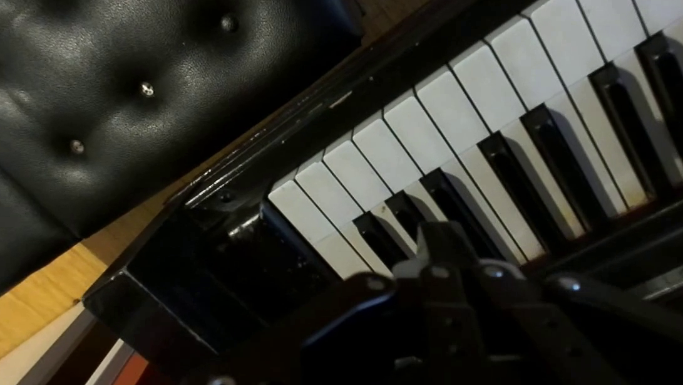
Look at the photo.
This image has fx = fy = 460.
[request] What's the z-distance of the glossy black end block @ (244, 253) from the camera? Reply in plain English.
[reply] 31.2 cm or so.
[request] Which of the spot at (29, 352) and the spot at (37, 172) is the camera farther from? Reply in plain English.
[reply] The spot at (29, 352) is farther.
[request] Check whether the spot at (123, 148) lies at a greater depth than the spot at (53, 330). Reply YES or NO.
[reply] NO
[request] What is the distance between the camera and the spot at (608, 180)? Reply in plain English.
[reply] Approximately 28.1 cm.
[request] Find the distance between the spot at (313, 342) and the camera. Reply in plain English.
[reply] It's roughly 9.7 cm from the lens.
